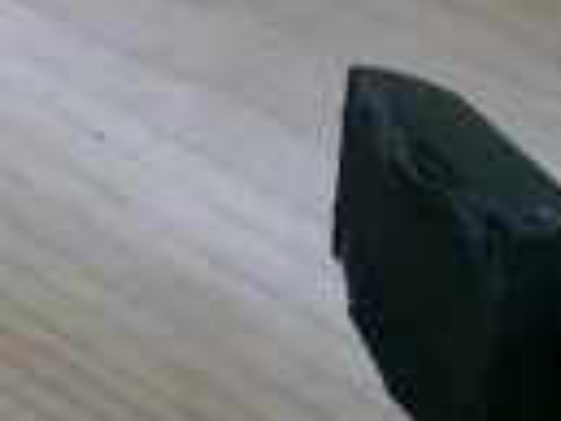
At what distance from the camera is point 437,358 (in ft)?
0.289

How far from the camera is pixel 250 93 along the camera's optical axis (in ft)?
0.592

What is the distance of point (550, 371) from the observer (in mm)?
84

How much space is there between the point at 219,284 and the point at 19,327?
3.7cm

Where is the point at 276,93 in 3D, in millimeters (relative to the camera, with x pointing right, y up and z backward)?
(-1, 22, -181)

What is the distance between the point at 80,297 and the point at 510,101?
0.088 meters

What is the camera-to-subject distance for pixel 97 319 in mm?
170

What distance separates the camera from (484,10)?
19.0 centimetres

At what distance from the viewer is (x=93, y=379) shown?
0.552 feet

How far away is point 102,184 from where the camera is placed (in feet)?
0.570

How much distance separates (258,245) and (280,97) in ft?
0.093

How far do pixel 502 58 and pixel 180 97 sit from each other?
0.201 ft

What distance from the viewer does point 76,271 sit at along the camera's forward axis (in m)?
0.171

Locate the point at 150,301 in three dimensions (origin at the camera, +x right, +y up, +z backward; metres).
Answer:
(-0.024, -0.016, -0.172)

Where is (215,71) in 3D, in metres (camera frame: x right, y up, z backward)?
(-0.013, 0.027, -0.180)

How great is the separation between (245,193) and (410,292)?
0.289 feet

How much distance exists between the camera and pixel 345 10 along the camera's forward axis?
18.6 centimetres
